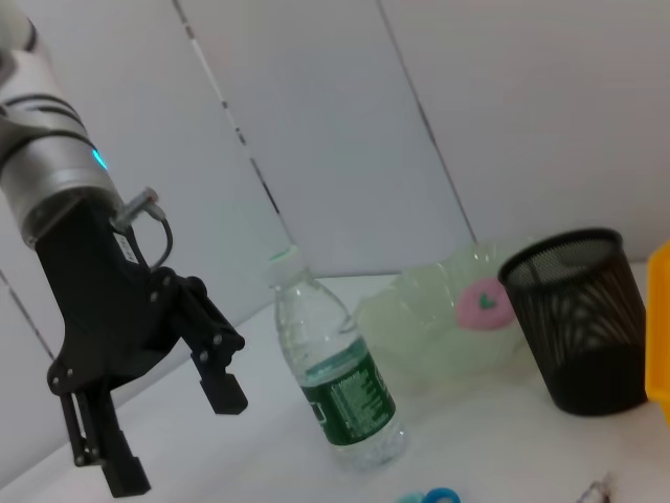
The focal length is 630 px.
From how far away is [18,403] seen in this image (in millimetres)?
853

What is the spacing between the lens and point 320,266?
3.438 ft

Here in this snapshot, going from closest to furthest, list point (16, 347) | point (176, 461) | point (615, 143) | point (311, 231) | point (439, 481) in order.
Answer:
point (439, 481)
point (615, 143)
point (176, 461)
point (16, 347)
point (311, 231)

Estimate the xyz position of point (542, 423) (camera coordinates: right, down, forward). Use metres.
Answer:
(0.138, 0.117, 0.439)

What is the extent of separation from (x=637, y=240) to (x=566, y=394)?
0.234 meters

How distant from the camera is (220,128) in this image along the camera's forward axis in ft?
3.308

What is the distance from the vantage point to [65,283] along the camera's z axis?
36.2 centimetres

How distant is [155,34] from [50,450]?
0.612 m

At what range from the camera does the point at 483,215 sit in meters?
0.725

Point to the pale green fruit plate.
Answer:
[419,326]

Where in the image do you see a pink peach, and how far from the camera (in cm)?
[484, 302], 56.7 cm

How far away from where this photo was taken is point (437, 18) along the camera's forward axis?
0.638 meters

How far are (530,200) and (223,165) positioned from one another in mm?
525

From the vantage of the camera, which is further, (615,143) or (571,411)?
(615,143)

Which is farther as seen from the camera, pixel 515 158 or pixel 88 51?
pixel 88 51

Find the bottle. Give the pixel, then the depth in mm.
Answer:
[335,378], 457 mm

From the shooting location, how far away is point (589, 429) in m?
0.413

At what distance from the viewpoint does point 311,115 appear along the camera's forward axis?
866mm

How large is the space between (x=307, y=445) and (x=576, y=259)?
277 mm

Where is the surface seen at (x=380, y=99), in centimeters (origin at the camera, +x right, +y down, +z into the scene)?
(4.6, -18.3, 75.3)
